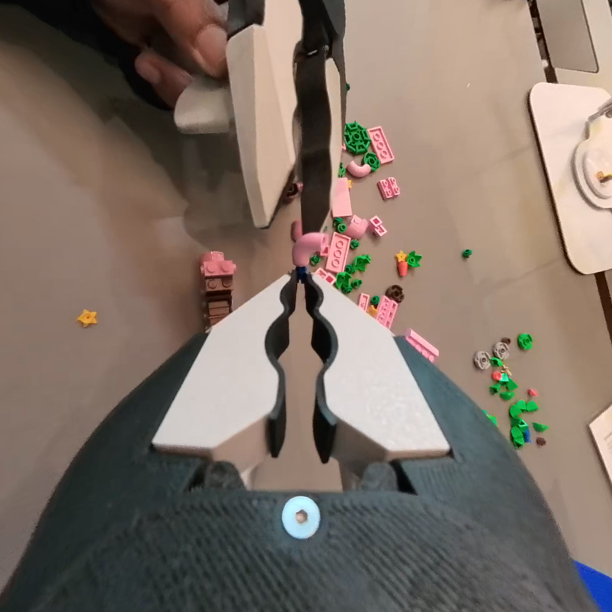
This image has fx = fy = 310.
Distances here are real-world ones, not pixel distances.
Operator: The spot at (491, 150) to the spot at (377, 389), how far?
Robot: 35.4 cm.
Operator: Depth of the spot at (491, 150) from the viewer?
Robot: 32.3 cm.
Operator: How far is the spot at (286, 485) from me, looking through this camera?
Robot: 21.7 cm.
